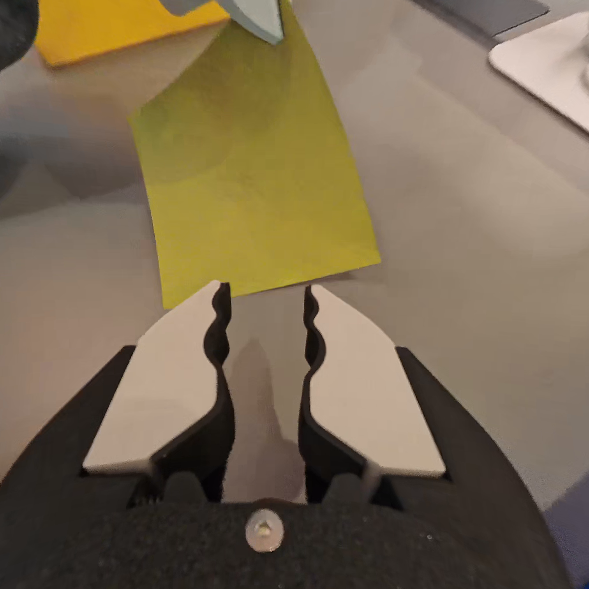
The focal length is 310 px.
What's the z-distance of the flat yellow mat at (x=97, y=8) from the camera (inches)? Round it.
12
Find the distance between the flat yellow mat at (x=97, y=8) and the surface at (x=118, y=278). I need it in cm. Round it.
29
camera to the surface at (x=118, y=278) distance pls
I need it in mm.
222
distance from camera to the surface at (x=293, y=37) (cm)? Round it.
16
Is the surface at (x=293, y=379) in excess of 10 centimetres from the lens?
Yes.
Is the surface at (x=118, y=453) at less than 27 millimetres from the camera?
No.
